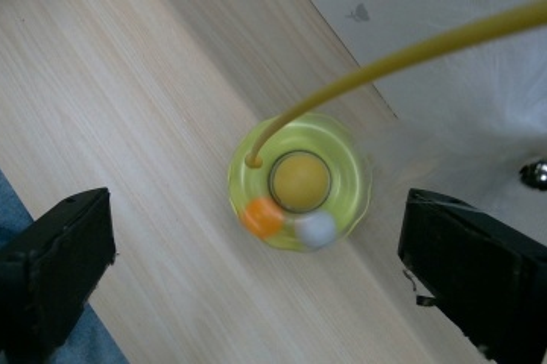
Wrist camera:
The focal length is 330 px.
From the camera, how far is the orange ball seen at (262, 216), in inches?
7.8 in.
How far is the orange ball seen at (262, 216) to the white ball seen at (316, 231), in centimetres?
3.3 cm.
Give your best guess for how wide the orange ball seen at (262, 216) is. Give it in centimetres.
2.4 cm.
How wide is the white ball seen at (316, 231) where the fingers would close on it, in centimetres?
2.4 cm.
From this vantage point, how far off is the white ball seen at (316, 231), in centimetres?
19.5 cm.
